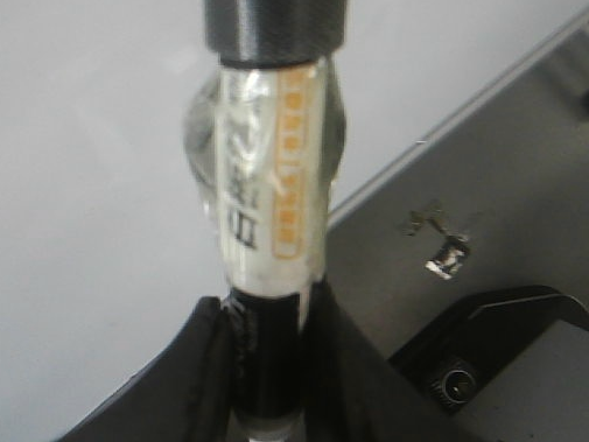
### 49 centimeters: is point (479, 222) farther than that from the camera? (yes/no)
yes

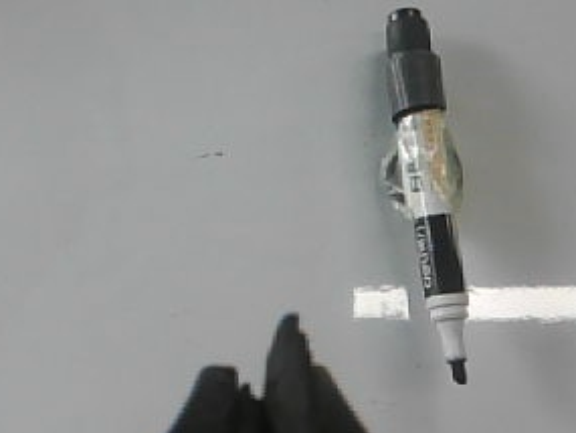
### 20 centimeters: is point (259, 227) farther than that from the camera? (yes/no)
yes

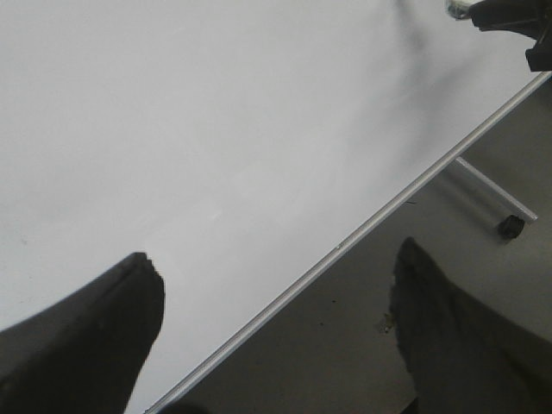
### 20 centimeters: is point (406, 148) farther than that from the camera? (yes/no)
yes

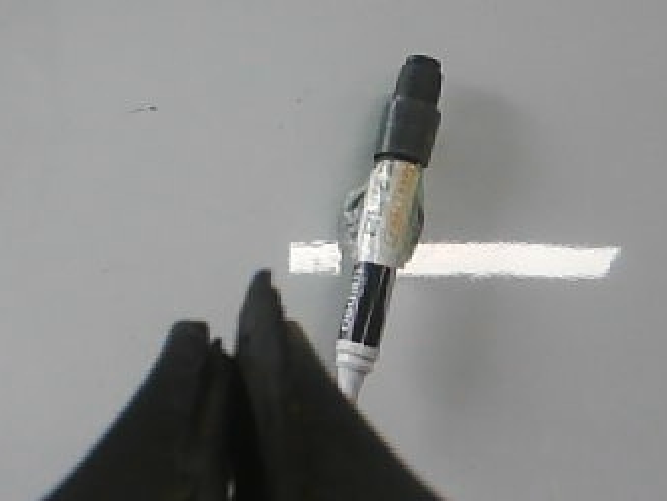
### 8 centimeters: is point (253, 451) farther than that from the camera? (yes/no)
yes

